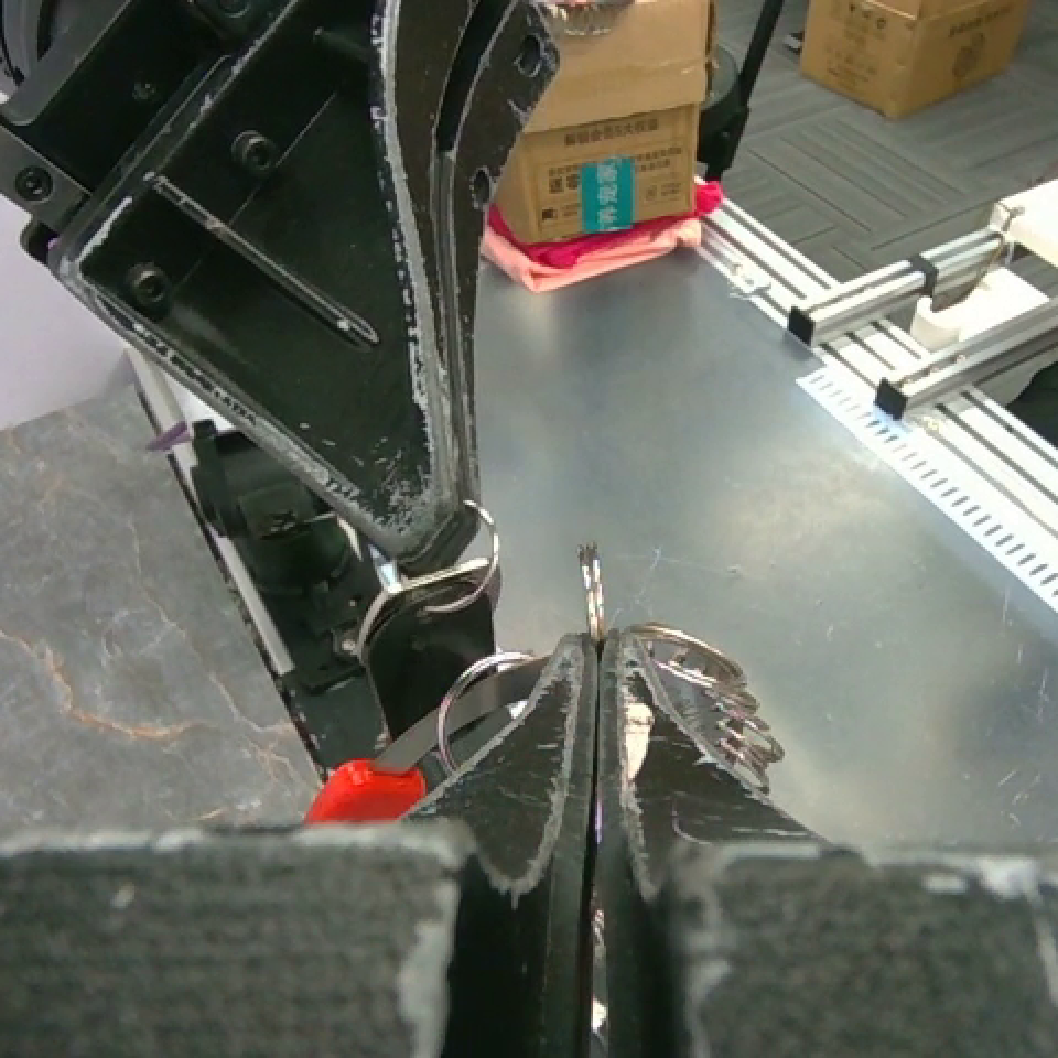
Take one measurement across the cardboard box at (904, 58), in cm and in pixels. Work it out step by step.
Physical span ≈ 65.8 cm
Edge pixels: (803, 58), (1010, 58)
Apparent span = 1010 − 803 = 207 px
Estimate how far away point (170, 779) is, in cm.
55.7
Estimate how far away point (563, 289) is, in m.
0.873
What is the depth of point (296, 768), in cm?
56.3
